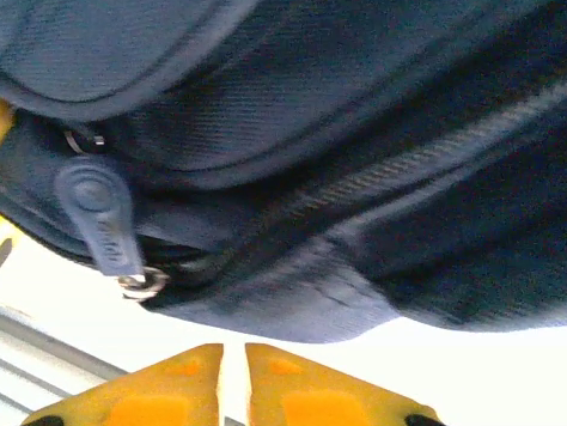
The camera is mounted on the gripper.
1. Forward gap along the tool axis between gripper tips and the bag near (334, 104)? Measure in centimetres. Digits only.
0.8
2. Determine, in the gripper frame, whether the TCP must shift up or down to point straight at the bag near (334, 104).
up
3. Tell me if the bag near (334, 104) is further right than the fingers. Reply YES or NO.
YES
